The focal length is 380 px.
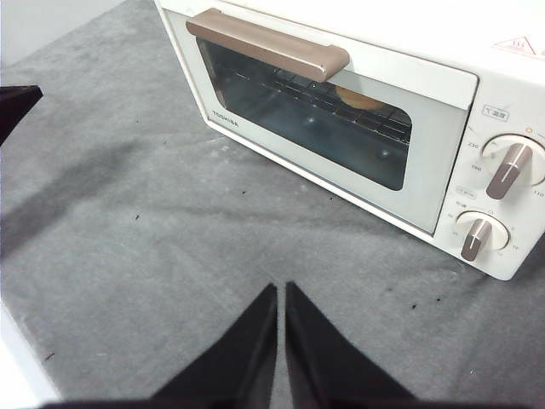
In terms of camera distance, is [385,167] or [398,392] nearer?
[398,392]

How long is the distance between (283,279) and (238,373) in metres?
0.296

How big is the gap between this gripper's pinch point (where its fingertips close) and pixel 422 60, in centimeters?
16.8

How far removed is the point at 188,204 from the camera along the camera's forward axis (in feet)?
1.438

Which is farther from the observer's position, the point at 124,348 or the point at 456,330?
the point at 124,348

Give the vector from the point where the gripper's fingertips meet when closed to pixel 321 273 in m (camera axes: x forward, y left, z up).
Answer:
(0.242, -0.039, -0.038)

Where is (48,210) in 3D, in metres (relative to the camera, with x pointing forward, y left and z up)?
(0.465, 0.277, -0.008)

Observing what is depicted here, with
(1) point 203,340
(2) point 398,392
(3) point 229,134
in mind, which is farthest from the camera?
(3) point 229,134

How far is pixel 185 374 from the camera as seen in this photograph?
74 millimetres

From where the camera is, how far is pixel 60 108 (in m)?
0.586

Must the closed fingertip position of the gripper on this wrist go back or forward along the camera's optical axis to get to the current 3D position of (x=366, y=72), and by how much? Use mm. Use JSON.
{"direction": "forward", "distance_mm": 131}

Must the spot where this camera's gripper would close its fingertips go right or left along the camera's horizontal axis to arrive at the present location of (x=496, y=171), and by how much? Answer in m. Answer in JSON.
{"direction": "right", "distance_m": 0.123}

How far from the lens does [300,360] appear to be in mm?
93

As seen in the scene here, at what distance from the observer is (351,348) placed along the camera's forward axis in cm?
8.3

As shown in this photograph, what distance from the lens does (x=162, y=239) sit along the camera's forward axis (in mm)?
415

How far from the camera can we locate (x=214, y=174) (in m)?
0.461

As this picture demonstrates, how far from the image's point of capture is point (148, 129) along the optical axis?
0.527 m

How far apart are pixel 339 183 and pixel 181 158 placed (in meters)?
0.214

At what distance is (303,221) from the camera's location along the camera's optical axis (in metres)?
0.403

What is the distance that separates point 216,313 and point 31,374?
0.175 metres

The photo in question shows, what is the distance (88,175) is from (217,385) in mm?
486

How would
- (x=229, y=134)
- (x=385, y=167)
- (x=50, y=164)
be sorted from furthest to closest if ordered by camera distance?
(x=50, y=164), (x=229, y=134), (x=385, y=167)

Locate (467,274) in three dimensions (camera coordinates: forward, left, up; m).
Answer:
(0.345, -0.168, -0.064)

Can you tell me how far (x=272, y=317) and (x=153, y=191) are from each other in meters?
0.390

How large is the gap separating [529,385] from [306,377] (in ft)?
0.951

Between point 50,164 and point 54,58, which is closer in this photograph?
point 50,164

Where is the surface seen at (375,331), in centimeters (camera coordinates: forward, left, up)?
(32.7, -8.1, -10.9)
